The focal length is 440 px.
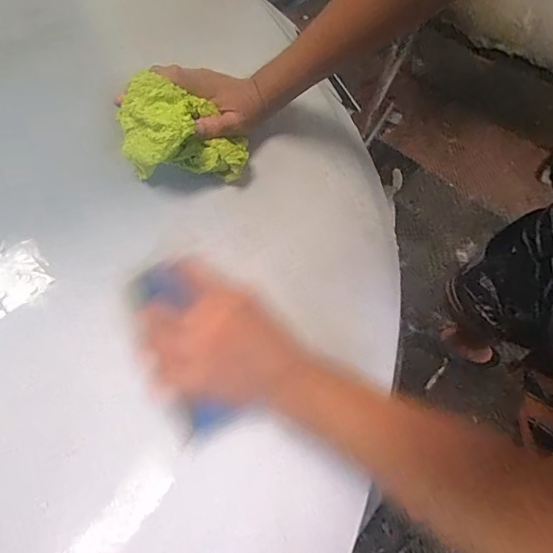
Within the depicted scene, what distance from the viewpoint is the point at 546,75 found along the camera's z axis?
1.796 metres

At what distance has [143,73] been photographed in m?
0.383

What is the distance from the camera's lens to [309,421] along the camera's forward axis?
36.5 cm

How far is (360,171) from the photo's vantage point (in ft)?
1.845

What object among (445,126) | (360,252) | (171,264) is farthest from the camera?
(445,126)

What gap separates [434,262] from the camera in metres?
1.461

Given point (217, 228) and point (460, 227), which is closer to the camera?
point (217, 228)

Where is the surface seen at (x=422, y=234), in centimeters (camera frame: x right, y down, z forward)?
(47.8, -15.3, 152.7)

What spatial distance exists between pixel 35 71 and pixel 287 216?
0.372m

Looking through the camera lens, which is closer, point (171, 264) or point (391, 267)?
point (171, 264)

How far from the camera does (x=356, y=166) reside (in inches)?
22.13

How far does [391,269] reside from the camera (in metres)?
0.548

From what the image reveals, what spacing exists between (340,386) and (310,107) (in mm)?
366

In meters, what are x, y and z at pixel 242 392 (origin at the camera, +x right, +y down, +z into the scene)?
(-0.030, 0.091, 0.369)

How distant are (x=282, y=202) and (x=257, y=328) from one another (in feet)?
0.602

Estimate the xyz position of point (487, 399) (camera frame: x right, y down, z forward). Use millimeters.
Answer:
(506, 288, 1193)

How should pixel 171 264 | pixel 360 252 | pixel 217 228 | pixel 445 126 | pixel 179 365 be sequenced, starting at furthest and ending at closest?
1. pixel 445 126
2. pixel 360 252
3. pixel 217 228
4. pixel 171 264
5. pixel 179 365

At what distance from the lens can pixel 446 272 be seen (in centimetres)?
142.2

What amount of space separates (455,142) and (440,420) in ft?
5.159

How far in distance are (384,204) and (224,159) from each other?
8.97 inches

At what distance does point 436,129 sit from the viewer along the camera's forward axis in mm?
1740

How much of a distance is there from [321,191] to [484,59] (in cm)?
165.7

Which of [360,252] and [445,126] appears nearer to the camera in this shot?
[360,252]
